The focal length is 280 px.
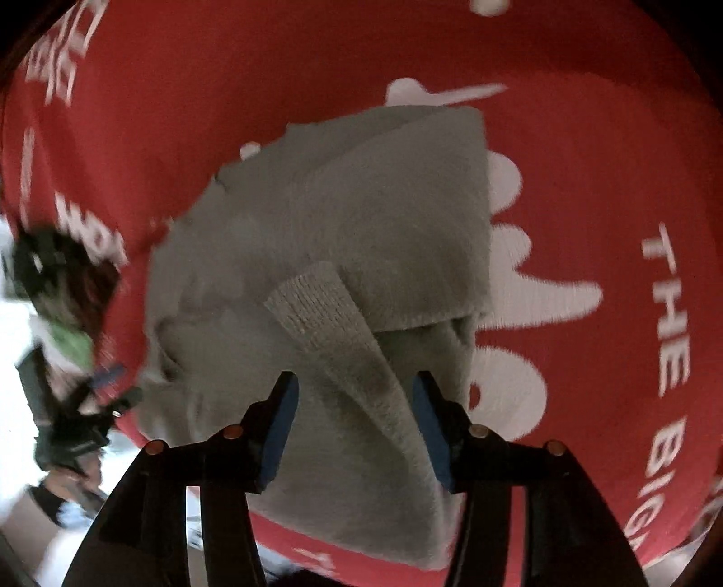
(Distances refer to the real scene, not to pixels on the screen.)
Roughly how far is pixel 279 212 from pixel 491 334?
0.626 ft

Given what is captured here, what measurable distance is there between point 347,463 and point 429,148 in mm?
217

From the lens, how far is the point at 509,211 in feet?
0.47

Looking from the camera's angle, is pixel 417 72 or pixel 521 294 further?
pixel 417 72

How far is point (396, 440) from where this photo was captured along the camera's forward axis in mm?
137

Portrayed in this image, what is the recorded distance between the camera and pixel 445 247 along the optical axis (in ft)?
0.49

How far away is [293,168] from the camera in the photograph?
236 mm

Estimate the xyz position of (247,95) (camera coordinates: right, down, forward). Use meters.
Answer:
(-0.104, -0.207, 0.197)

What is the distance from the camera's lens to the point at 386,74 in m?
0.18

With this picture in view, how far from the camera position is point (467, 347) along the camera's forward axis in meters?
0.14

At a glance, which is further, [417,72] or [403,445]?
[417,72]

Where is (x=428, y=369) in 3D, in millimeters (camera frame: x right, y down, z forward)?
(39, 33, 141)

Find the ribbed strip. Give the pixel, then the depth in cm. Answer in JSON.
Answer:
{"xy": [334, 334], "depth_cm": 14.8}

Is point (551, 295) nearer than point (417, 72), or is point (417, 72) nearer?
point (551, 295)

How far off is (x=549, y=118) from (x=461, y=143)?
0.09 m

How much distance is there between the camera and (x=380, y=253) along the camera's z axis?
0.17 meters

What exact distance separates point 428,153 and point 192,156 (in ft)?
0.94

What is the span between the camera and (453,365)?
135mm
